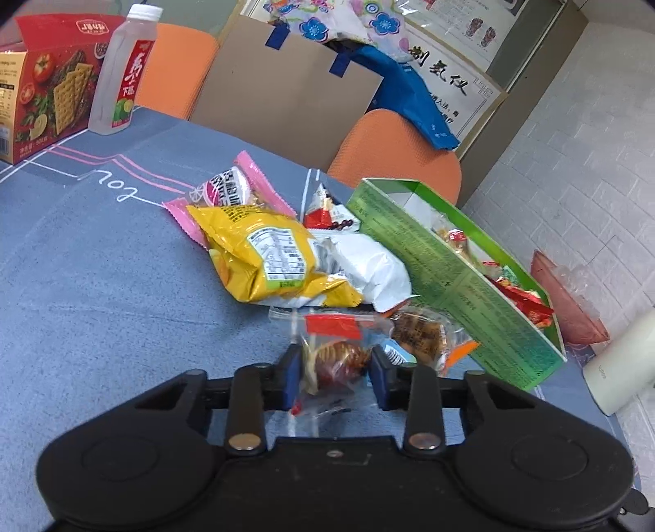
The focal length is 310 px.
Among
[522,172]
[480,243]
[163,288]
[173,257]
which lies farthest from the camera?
[522,172]

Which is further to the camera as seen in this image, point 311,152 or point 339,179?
point 311,152

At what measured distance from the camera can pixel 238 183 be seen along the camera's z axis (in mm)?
204

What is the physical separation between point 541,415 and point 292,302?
0.152 metres

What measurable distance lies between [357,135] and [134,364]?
652 millimetres

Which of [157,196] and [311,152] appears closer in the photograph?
[157,196]

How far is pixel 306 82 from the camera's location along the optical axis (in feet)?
2.047

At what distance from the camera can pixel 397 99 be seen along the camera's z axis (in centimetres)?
64.6

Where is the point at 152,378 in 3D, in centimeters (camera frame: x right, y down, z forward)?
(-8.8, 4.6, 12.1)

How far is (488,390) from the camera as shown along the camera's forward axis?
0.278 ft

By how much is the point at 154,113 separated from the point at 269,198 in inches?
11.80

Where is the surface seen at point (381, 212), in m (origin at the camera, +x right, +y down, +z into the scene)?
(0.042, -0.066, 0.282)

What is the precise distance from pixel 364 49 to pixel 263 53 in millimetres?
248

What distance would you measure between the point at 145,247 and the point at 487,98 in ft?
3.688

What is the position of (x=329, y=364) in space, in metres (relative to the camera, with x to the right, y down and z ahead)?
(-0.003, 0.036, 0.131)

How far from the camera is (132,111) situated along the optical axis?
26.6cm

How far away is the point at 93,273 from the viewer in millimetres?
138

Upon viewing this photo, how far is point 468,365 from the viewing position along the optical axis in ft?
0.860

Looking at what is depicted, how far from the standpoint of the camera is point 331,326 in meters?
0.140

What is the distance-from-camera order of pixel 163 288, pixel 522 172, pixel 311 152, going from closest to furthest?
pixel 163 288 → pixel 311 152 → pixel 522 172

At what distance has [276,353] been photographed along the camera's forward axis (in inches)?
6.79

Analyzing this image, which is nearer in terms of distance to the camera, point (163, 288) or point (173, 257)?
point (163, 288)
